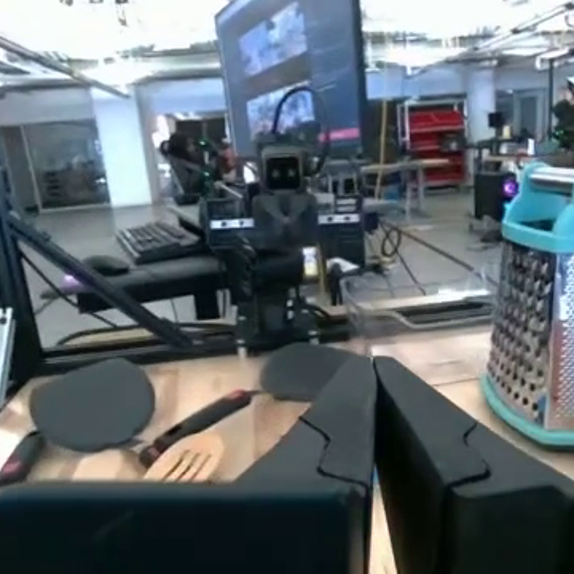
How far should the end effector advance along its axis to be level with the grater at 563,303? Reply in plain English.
For the fingertips to be even with the grater at 563,303, the arm must advance 32.4 cm.

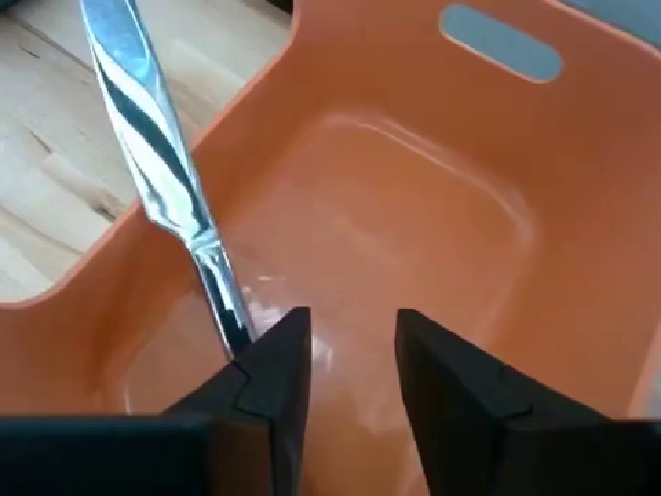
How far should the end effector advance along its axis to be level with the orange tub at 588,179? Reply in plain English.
For the fingertips to be even with the orange tub at 588,179, the arm must advance 6.6 cm.

